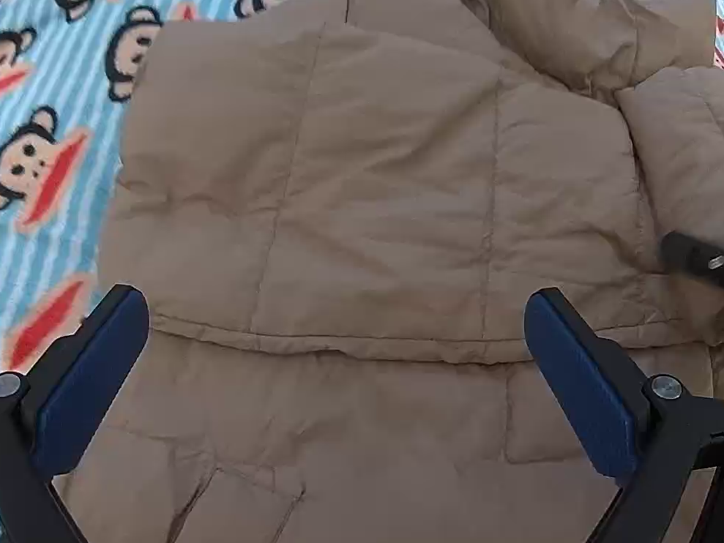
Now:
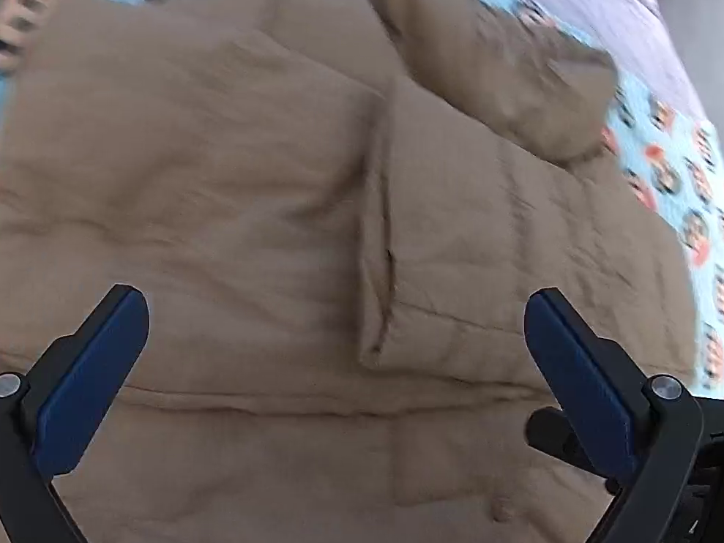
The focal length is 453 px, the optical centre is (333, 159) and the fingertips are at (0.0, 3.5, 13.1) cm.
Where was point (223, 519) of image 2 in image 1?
[317, 466]
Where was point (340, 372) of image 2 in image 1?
[445, 318]
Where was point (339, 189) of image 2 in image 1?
[428, 139]
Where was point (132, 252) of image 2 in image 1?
[241, 219]
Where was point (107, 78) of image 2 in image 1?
[206, 82]
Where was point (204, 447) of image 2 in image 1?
[306, 391]
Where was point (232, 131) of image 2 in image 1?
[321, 105]
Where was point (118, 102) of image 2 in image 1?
[218, 97]
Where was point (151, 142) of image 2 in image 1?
[250, 124]
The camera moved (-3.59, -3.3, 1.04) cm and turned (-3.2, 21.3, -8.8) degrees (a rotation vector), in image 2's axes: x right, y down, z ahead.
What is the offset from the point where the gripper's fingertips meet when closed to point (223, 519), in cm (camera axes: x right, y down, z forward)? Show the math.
Same point in image 1: (317, 466)
Lens distortion: too large to triangulate
Depth by eye: about 13.4 cm
Right of the camera: about -4.4 cm
Down from the camera: about 14.4 cm
Offset = (right, down, depth) - fingertips = (-4.4, 14.4, 13.4) - (0.0, 3.5, 13.1) = (-4.4, 10.9, 0.3) cm
Between the fingers? no
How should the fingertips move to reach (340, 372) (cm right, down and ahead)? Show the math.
Same point in image 1: (445, 318)
Lens distortion: large, but it has little effect on this depth
With the camera's turn undone = (445, 318) rotated by (3.2, -21.3, 8.8) degrees = (251, 290)
Disparity in x = 251 - 340 = -89 px
Pixels from centre = 251 - 333 = -82 px
Depth = (focal length * move right - pixels from centre * move ahead) / disparity = (453 * (-3.59) - (-82) * 1.04) / (-89) = (-1626.27 - (-85.28)) / (-89) = -1540.99 / (-89) = 17.3 cm
Right of the camera: about 0.3 cm
Down from the camera: about 8.9 cm
Offset = (right, down, depth) - fingertips = (0.3, 8.9, 17.3) - (0.0, 3.5, 13.1) = (0.3, 5.4, 4.2) cm
Between the fingers? no
